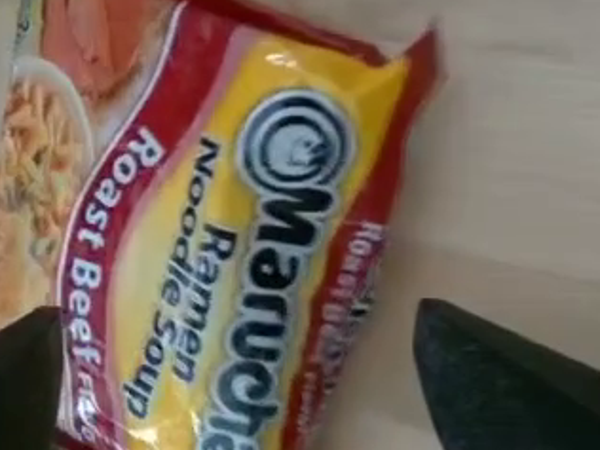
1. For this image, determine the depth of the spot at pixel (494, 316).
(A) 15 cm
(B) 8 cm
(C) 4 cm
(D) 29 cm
A
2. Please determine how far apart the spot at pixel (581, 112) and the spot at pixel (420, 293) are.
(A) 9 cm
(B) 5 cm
B
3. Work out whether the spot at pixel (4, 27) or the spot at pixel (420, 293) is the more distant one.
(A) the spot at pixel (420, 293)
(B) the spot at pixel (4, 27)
B
